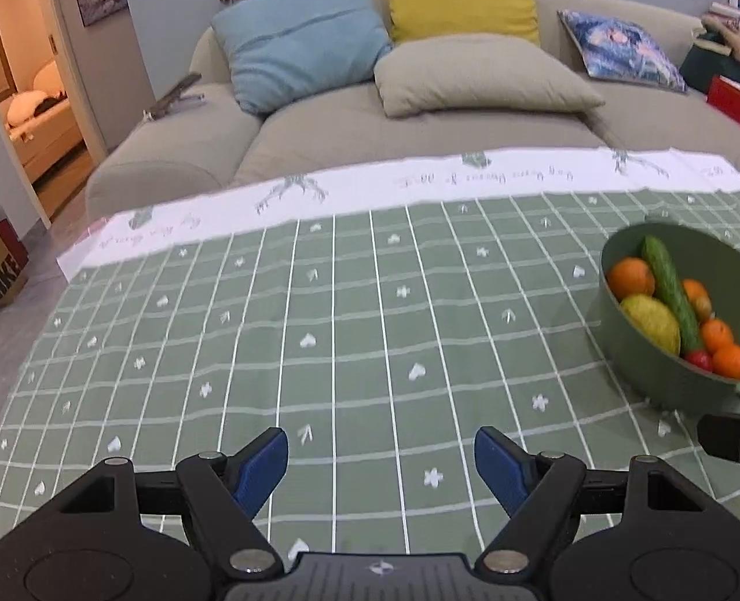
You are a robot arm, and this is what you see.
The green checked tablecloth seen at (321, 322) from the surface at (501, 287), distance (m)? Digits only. 0.182
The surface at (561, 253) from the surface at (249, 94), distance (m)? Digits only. 0.883
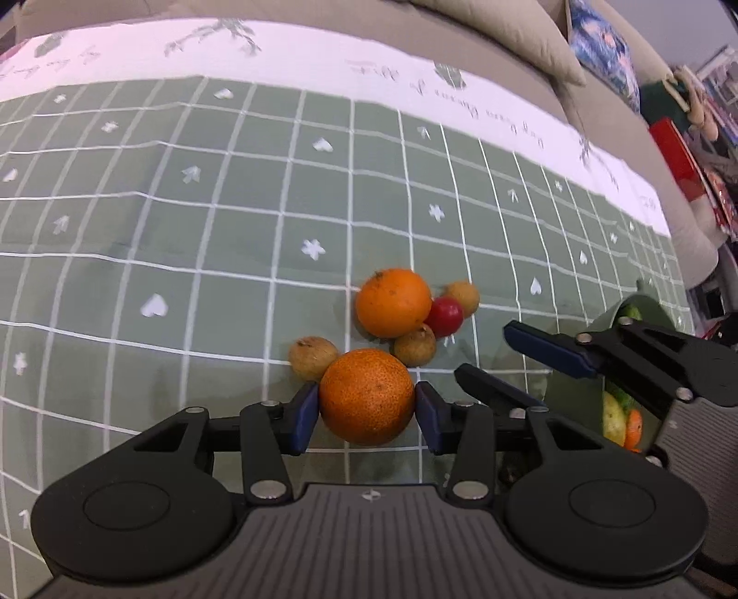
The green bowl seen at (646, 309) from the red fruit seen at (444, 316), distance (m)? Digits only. 0.192
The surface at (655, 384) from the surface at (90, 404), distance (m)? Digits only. 0.287
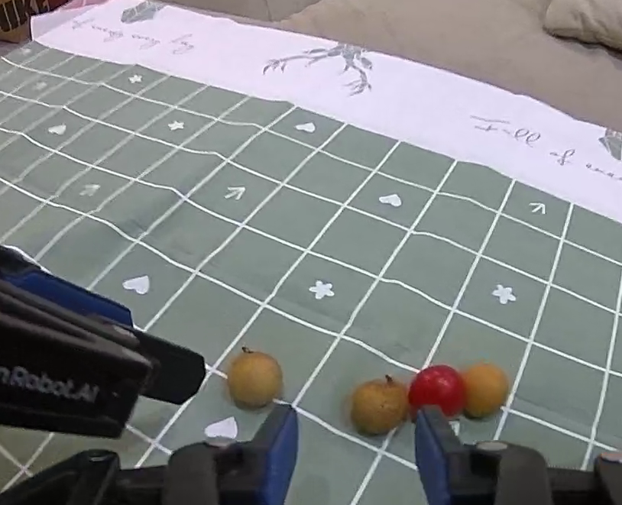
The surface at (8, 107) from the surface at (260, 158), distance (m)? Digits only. 0.274
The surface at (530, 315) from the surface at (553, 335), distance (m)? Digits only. 0.018
